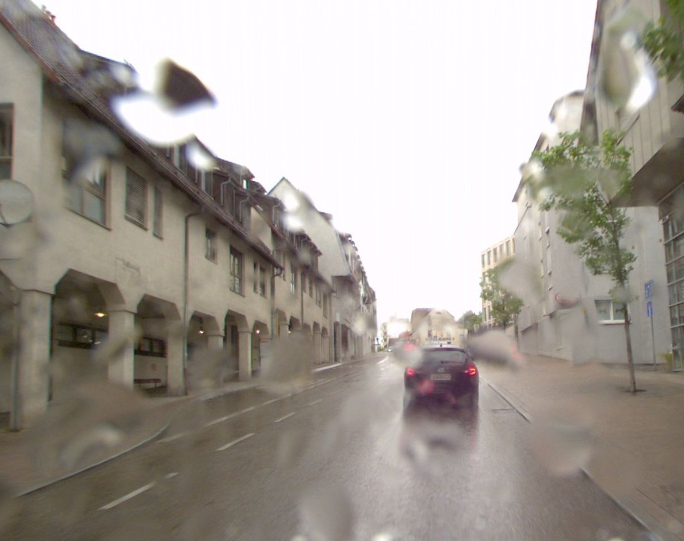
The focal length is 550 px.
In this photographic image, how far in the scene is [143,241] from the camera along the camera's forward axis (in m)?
17.5

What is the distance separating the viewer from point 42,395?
12675mm

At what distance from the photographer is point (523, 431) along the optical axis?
864 cm

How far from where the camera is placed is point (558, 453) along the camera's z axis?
676 centimetres

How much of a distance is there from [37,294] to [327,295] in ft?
116

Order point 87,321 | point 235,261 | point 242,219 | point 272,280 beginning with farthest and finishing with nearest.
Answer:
1. point 272,280
2. point 242,219
3. point 235,261
4. point 87,321

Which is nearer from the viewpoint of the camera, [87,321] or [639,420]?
[639,420]

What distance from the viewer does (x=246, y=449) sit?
854 cm

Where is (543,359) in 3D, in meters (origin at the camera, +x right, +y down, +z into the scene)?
(12.89, 5.50, 33.16)

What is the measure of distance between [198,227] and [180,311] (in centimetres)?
348

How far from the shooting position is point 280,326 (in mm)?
33653

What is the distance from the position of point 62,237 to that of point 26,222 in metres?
0.88

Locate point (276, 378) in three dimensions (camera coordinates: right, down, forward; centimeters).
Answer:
(-302, 536, 2816)

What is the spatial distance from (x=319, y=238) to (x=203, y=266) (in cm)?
2840

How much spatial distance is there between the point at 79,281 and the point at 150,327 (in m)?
8.27

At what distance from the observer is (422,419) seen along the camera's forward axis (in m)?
11.6

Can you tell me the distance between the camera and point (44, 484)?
24.0 feet

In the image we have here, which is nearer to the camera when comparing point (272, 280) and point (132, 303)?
point (132, 303)

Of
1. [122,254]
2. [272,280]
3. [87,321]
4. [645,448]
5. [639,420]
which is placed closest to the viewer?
[645,448]

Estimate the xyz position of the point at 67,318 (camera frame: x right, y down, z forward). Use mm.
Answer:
(-8256, 1600, 18873)

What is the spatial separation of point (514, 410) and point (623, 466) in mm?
5840

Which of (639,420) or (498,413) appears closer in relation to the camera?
(639,420)

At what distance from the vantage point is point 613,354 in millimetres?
26984
